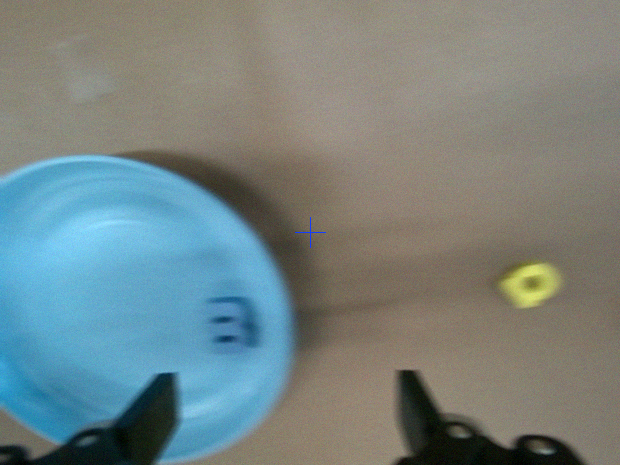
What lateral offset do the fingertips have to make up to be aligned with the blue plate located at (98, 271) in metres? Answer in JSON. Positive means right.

{"right_m": -0.119}

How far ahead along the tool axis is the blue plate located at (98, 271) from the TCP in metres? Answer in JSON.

{"value_m": 0.063}

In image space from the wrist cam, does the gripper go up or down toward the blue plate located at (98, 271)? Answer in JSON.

{"value": "up"}

